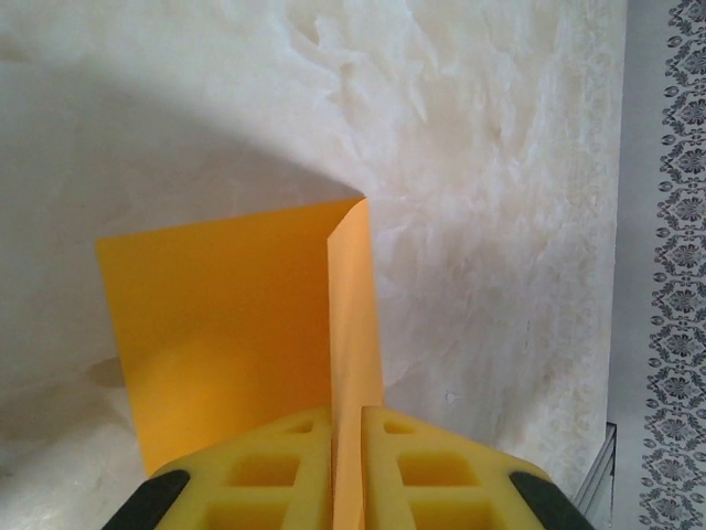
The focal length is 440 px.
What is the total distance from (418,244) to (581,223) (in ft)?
0.963

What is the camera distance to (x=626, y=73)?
22.53 inches

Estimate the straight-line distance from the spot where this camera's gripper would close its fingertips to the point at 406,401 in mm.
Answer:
111

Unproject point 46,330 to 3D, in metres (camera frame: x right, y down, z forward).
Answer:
(-0.063, 0.013, 0.091)

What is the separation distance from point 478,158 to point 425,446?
199 millimetres

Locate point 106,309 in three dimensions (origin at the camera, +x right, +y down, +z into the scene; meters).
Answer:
(-0.055, 0.009, 0.099)

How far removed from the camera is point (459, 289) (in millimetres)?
231

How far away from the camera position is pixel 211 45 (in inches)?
4.51

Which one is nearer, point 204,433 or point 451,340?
point 204,433

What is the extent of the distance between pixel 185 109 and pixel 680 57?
0.666 metres

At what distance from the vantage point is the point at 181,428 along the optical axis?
0.114m

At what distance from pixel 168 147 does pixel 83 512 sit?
88 millimetres

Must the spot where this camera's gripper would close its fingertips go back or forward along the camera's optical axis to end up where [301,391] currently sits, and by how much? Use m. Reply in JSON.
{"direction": "forward", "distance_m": 0.052}

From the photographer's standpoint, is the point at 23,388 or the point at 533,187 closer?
the point at 23,388

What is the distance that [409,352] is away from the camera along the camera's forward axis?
198 millimetres

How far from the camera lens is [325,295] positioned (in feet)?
0.495

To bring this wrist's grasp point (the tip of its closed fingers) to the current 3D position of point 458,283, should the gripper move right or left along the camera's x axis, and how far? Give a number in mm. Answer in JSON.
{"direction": "right", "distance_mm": 59}

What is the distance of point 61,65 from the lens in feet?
0.293

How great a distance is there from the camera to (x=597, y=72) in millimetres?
428

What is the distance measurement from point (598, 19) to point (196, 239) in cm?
47.8

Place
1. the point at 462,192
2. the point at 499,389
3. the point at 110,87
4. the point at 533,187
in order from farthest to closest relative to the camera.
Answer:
the point at 533,187 → the point at 499,389 → the point at 462,192 → the point at 110,87

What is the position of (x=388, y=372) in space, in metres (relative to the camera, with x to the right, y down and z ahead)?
(0.018, 0.045, 0.186)

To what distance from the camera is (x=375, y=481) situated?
62mm

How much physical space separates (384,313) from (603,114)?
0.424 metres

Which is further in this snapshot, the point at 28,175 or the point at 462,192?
the point at 462,192

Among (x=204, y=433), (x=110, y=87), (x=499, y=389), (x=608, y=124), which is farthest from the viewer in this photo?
(x=608, y=124)

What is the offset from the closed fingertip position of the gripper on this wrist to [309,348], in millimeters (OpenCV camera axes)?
(-13, -7, 53)
